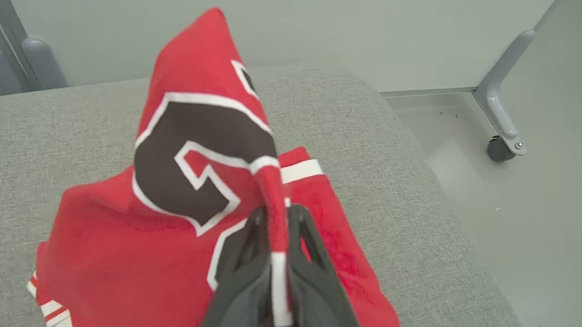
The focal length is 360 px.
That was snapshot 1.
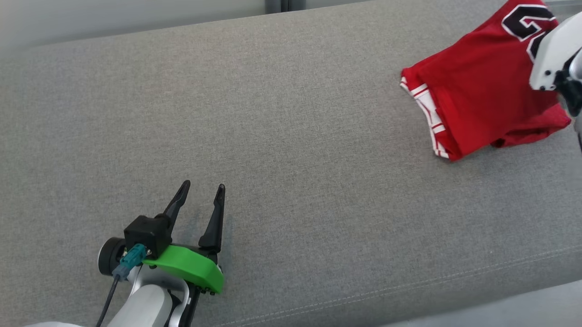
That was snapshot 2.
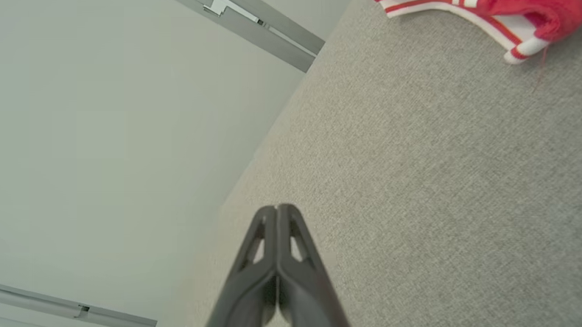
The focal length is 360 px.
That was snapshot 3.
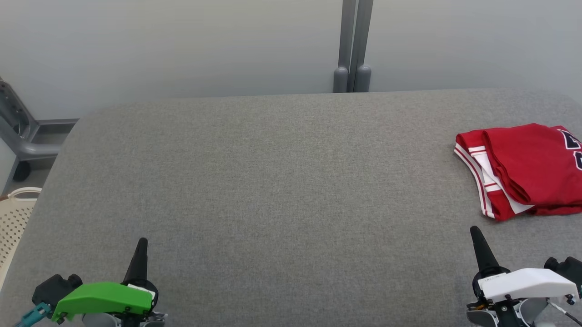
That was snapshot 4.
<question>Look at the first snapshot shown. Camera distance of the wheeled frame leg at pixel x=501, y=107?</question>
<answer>92.6 cm</answer>
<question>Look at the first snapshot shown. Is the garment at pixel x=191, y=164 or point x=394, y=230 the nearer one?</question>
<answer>the garment at pixel x=191, y=164</answer>
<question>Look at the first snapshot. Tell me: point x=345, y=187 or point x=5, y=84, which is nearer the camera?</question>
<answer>point x=345, y=187</answer>
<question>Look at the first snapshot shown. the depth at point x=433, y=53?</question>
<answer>83.4 cm</answer>
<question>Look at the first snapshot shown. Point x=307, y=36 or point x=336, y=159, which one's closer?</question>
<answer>point x=336, y=159</answer>
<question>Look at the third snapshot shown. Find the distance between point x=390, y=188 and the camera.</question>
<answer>23.2 cm</answer>
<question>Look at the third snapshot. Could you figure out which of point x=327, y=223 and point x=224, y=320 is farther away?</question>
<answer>point x=327, y=223</answer>
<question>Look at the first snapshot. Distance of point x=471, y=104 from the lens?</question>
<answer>107.2 cm</answer>
